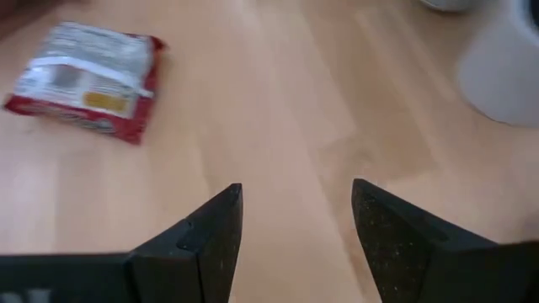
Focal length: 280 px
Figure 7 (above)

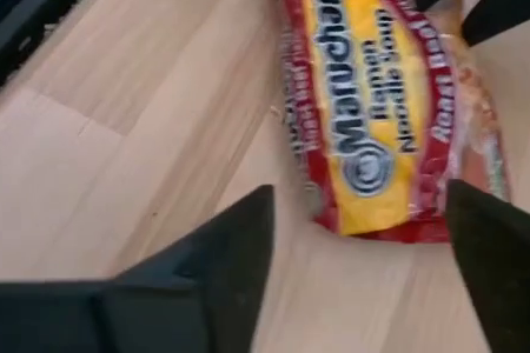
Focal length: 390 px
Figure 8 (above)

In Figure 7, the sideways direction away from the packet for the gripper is right.
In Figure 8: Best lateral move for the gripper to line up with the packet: right.
